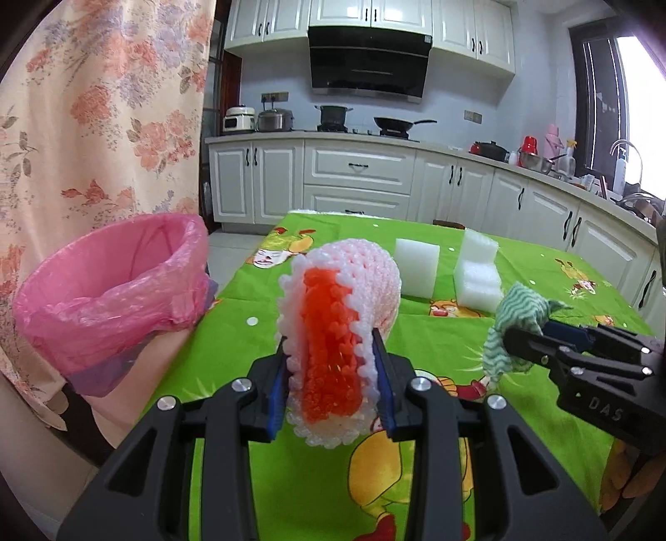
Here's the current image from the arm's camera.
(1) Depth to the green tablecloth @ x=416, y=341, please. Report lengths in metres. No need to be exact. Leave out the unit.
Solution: 0.2
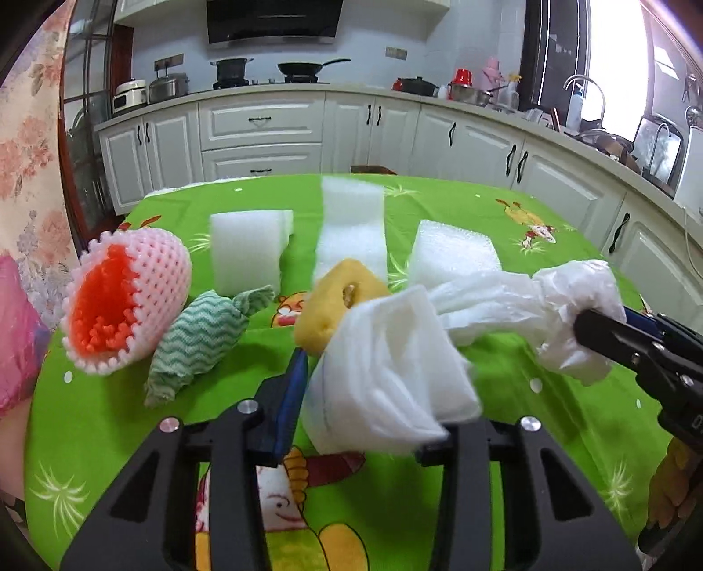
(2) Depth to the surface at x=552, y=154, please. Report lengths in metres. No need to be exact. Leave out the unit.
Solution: 0.6
